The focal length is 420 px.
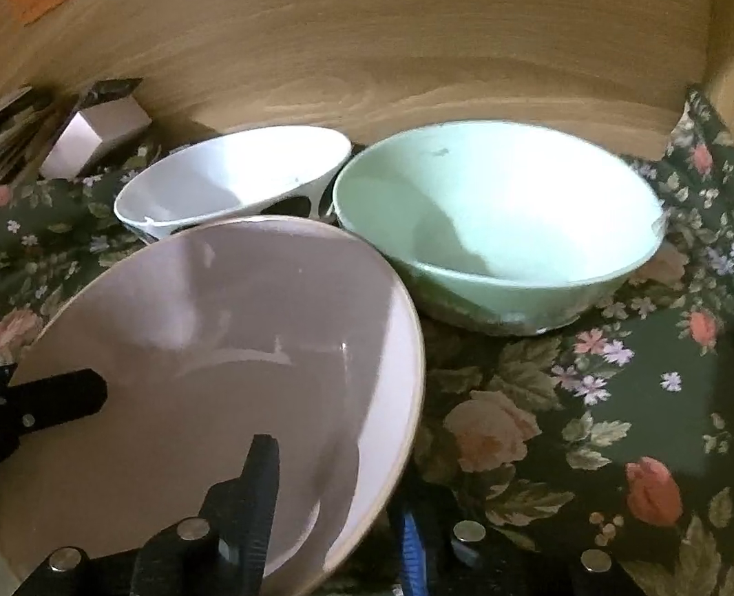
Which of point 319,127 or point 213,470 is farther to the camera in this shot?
point 319,127

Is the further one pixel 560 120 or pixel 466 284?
pixel 560 120

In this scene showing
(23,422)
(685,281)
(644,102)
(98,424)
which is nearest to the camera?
(23,422)

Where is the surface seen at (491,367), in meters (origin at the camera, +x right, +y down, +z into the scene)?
(0.051, 0.027, 0.167)

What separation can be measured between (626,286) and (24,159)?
40.5cm

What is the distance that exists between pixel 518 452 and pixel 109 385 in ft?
0.54

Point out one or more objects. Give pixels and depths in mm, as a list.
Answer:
- mint green bowl (496,221): 223 mm

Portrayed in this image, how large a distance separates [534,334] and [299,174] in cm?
18.1

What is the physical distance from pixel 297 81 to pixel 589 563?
309mm

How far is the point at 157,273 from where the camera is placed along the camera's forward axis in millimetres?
168

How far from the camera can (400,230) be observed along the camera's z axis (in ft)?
0.68

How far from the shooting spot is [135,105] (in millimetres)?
286

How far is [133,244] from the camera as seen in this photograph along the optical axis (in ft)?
0.91

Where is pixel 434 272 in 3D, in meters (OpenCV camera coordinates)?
(0.021, -0.008, 0.130)

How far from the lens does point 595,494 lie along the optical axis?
0.12 metres

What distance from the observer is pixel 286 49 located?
0.841 feet

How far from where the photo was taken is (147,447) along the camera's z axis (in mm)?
146

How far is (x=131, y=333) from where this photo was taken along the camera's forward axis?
0.542ft
